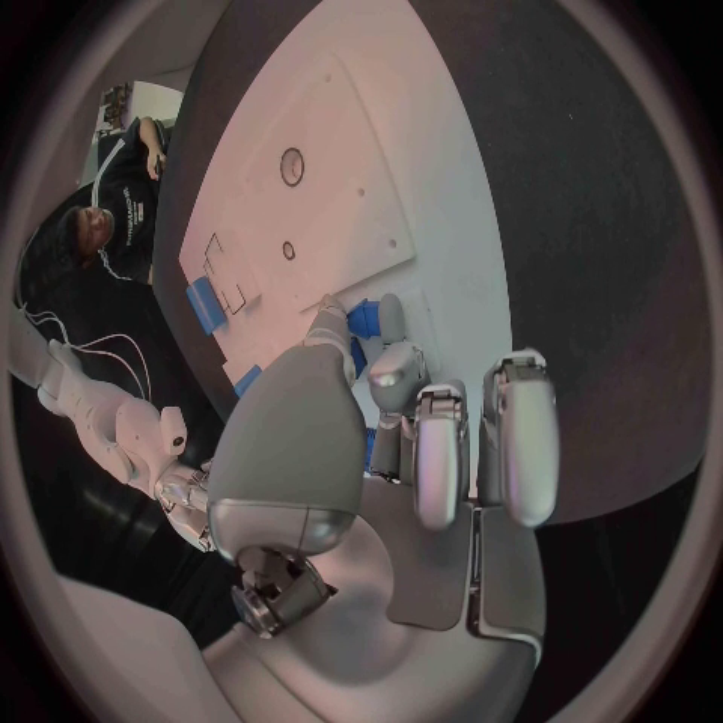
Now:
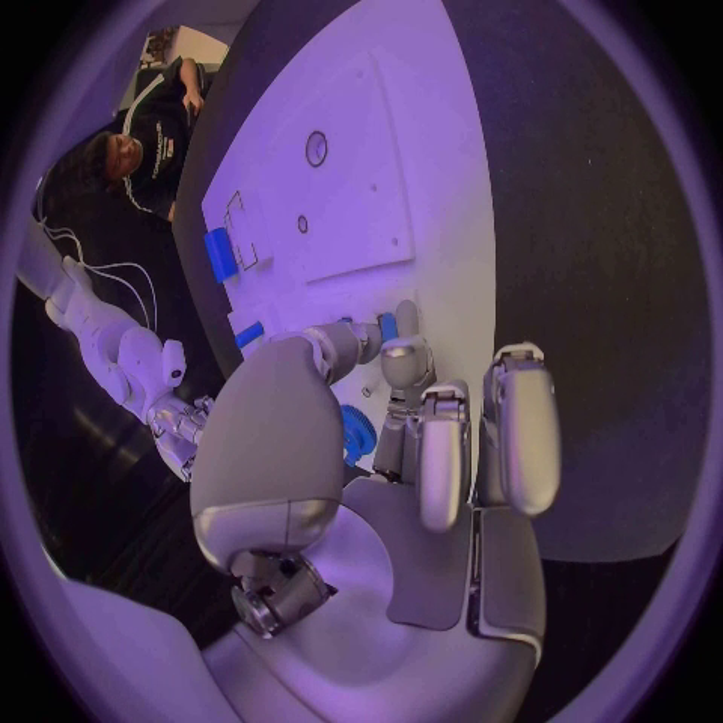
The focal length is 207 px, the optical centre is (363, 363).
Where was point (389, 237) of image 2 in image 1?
[385, 240]
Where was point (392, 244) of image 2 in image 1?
[390, 247]
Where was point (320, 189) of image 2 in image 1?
[302, 208]
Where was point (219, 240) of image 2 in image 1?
[202, 290]
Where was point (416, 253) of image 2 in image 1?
[416, 250]
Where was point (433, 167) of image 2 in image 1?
[419, 157]
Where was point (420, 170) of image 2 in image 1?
[407, 163]
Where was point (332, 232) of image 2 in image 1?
[321, 251]
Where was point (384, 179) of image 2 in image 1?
[371, 181]
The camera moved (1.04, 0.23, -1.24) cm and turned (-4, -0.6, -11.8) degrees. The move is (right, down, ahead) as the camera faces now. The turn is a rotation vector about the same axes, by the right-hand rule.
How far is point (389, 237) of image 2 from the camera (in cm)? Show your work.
In image 1: (385, 240)
Lens distortion: too large to triangulate
Depth by eye ≈ 12.3 cm
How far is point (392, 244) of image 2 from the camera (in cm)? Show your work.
In image 1: (390, 247)
Lens distortion: too large to triangulate
Depth by eye ≈ 12.4 cm
